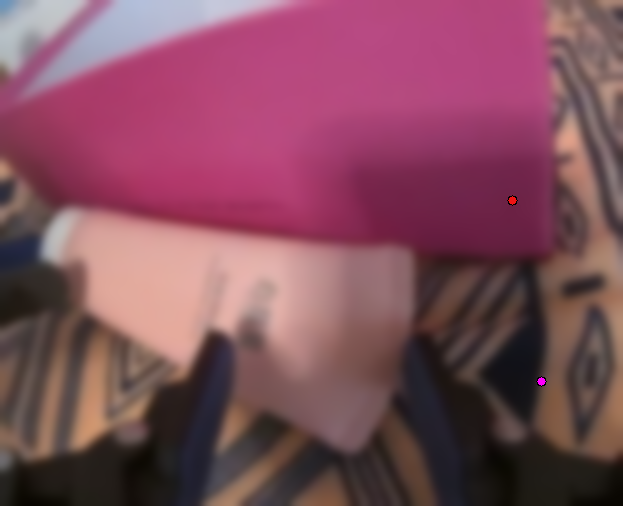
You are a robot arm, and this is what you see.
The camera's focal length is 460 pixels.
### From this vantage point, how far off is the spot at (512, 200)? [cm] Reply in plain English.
Close to 12.5 cm.

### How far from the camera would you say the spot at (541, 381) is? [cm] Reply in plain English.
12.1 cm, roughly.

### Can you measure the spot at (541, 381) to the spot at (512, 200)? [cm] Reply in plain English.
The distance is about 5.4 cm.

